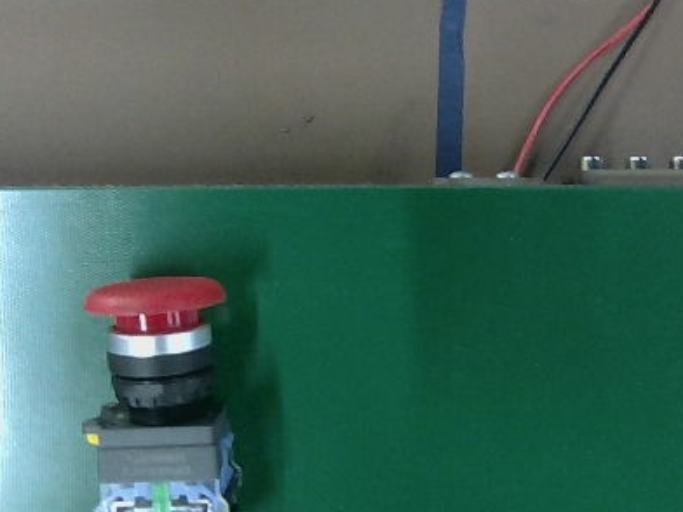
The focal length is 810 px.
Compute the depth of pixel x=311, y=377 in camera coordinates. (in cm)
25.0 cm.

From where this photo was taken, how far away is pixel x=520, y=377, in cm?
25.0 cm.

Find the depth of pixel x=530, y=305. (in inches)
9.8 in.

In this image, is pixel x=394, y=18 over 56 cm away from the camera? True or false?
False.

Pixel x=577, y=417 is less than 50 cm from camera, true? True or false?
True.

